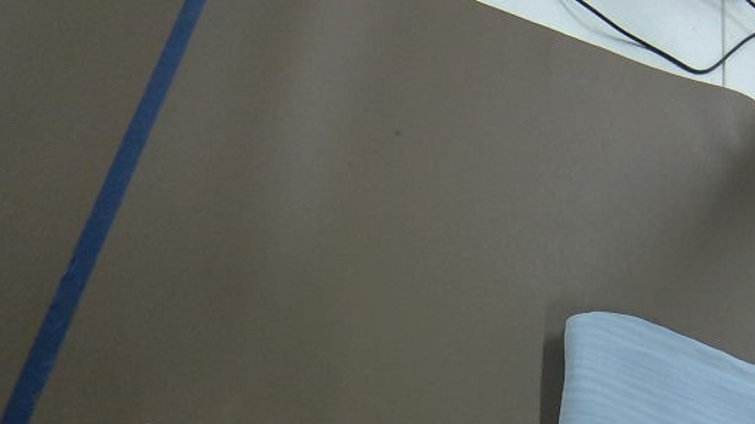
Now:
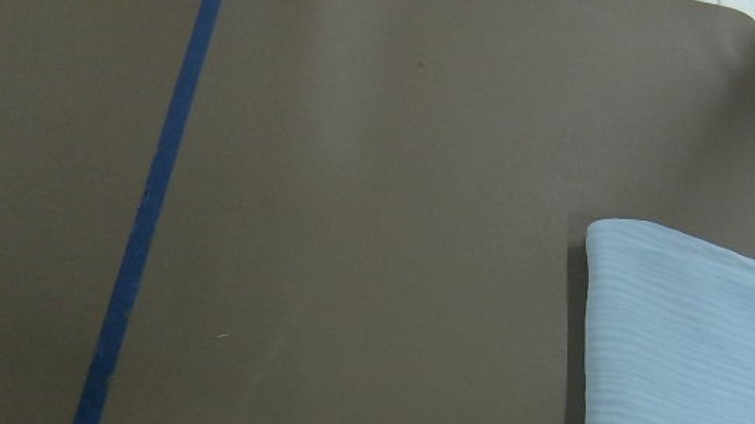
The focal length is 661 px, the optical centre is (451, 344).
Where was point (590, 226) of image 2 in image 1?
[569, 320]
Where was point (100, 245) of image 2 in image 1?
[13, 316]
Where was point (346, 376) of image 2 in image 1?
out of view
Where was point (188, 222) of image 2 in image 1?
[118, 295]
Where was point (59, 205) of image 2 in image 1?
out of view
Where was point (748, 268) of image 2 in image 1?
[741, 372]
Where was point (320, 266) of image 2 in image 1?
[263, 351]
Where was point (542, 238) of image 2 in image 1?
[516, 329]
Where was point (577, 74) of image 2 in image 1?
[567, 151]
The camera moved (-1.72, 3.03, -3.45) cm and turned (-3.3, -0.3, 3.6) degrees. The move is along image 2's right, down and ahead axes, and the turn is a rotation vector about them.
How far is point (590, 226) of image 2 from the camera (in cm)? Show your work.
In image 1: (569, 320)
Lens distortion: small
Corrected for the turn = (569, 320) rotated by (3.3, 0.3, -3.6) degrees = (570, 274)
Disparity in y = 274 - 226 = 48 px
Pixels from centre = 274 - 344 = -70 px
Depth = (focal length · move down - pixels from centre · move ahead) / disparity = (661 · 3.03 - (-70) · (-3.45)) / 48 = (2002.83 - 241.5) / 48 = 1761.33 / 48 = 36.7 cm
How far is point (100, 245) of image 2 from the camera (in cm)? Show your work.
In image 1: (13, 316)
Lens distortion: small
Corrected for the turn = (13, 316) rotated by (3.3, 0.3, -3.6) degrees = (15, 305)
Disparity in x = 15 - 100 = -85 px
Pixels from centre = 15 - 451 = -436 px
Depth = (focal length · move right - pixels from centre · move ahead) / disparity = (661 · (-1.72) - (-436) · (-3.45)) / (-85) = (-1136.92 - 1504.2) / (-85) = -2641.12 / (-85) = 31.1 cm
